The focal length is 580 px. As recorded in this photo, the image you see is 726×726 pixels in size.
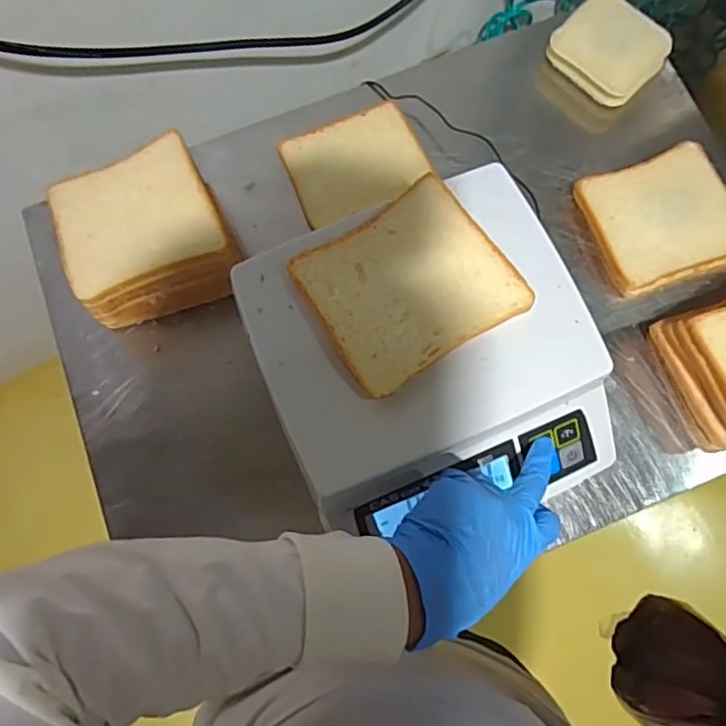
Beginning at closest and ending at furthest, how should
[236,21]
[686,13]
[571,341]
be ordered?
1. [571,341]
2. [236,21]
3. [686,13]

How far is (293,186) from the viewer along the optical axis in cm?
59.3

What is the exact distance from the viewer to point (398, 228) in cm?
42.9

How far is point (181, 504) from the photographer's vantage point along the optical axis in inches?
21.28

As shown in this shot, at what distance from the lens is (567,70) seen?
608 millimetres

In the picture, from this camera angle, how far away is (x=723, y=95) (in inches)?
59.15

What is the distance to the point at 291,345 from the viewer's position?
424 millimetres

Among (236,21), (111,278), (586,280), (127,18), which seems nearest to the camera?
(111,278)

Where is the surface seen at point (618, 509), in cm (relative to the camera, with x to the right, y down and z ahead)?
(23.2, 13.3, 53.1)

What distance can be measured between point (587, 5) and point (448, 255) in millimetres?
379

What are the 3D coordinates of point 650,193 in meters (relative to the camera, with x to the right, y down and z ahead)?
(0.278, -0.164, 0.565)

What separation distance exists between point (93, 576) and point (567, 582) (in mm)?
1274

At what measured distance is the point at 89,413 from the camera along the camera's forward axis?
54.9 centimetres

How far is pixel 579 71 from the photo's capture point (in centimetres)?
60.2

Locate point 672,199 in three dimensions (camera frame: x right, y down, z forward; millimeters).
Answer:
(299, -158, 565)

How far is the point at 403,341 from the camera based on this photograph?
16.26 inches

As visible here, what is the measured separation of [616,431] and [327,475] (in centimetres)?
29.3

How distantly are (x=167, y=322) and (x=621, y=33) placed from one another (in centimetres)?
53.5

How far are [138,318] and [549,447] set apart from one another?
0.39m

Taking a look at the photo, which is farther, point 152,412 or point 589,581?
point 589,581

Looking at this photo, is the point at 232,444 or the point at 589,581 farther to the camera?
the point at 589,581

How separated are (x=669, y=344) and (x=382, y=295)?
0.28 m
